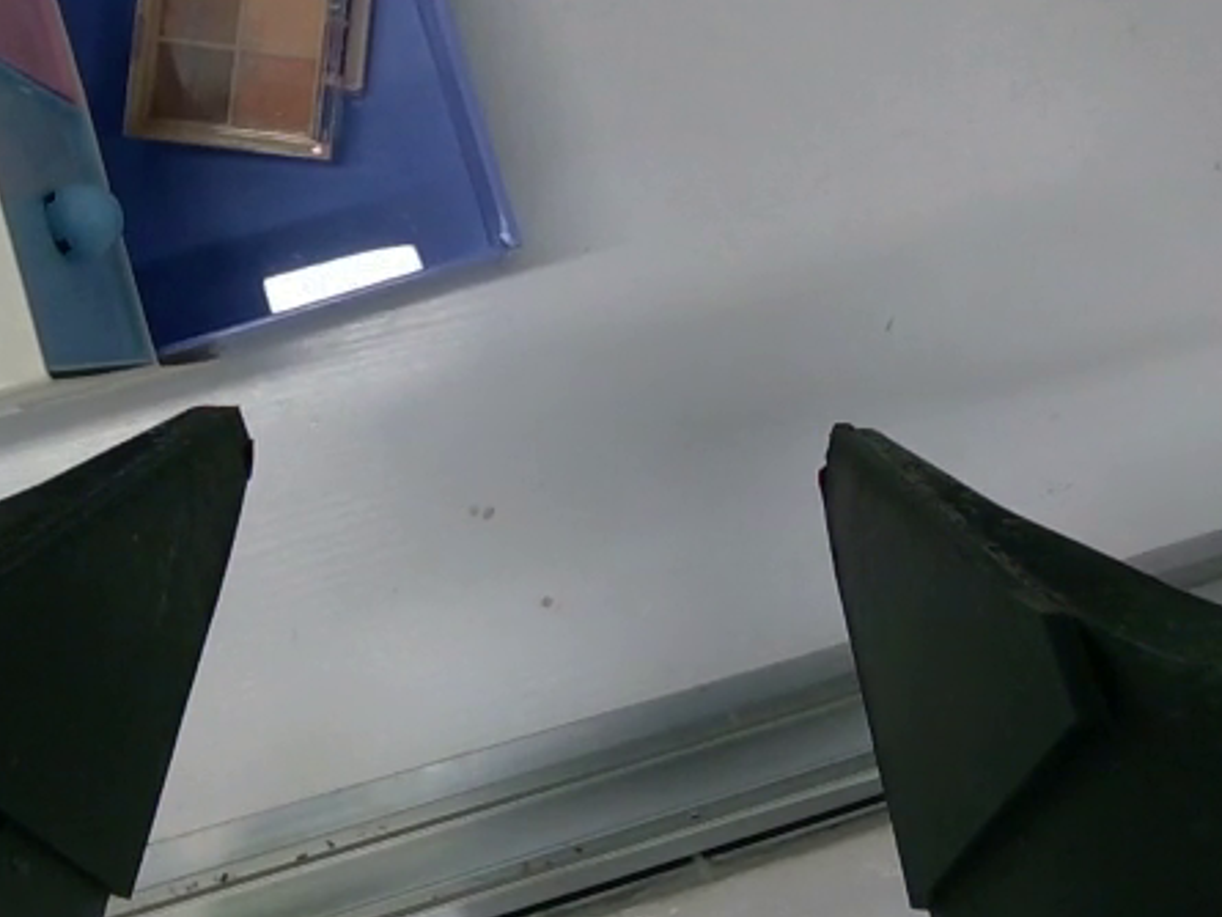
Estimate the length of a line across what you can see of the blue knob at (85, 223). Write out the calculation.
True size: about 1.8 cm
Edge pixels: (73, 186), (97, 256)
Size in the image = sqrt((97 - 73)^2 + (256 - 186)^2) = 74 px
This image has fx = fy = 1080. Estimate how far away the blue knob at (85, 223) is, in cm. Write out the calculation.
Distance from the camera = focal length * true size / size in the image = 1080 * 1.8 / 74 = 26.3 cm
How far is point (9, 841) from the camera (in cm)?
8.9
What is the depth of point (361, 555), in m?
0.385
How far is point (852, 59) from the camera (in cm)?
40.2
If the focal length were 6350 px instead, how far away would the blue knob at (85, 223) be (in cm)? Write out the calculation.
Distance from the camera = focal length * true size / size in the image = 6350 * 1.8 / 74 = 154.5 cm
